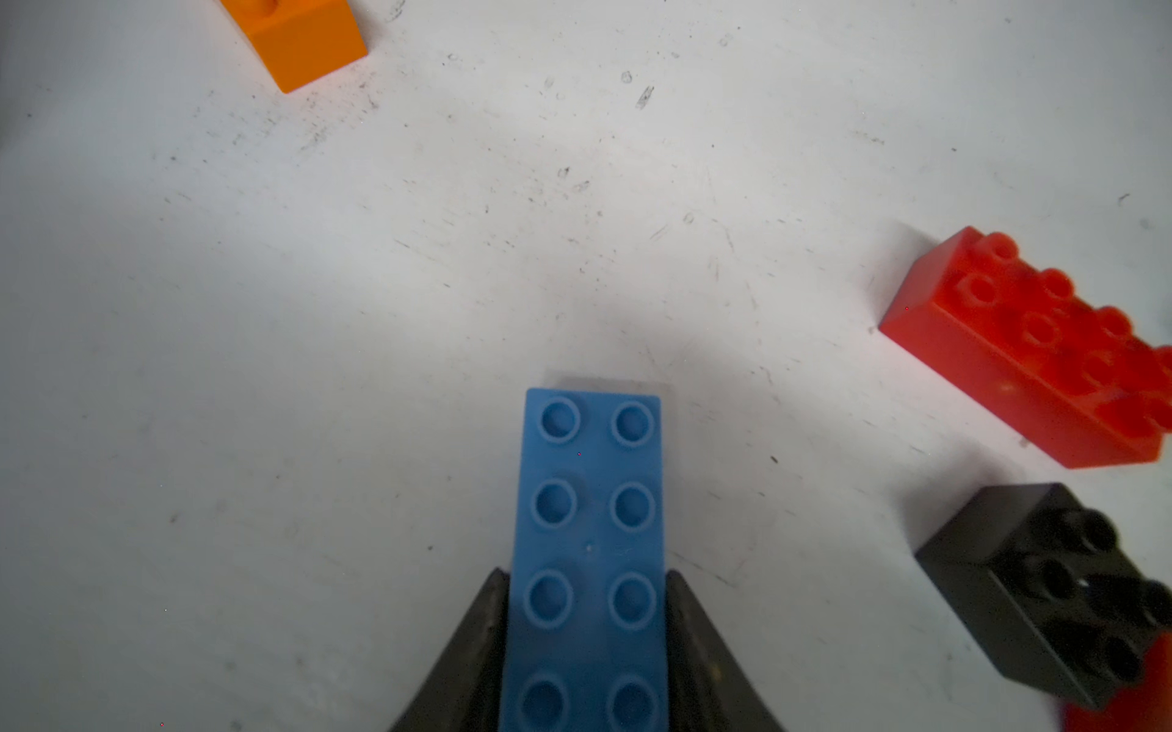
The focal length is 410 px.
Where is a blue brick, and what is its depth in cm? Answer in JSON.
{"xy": [583, 646], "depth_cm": 7.7}
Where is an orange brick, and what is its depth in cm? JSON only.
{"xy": [303, 34], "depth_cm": 12.8}
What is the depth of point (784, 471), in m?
0.112
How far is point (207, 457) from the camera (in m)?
0.103
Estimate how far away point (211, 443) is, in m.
0.104
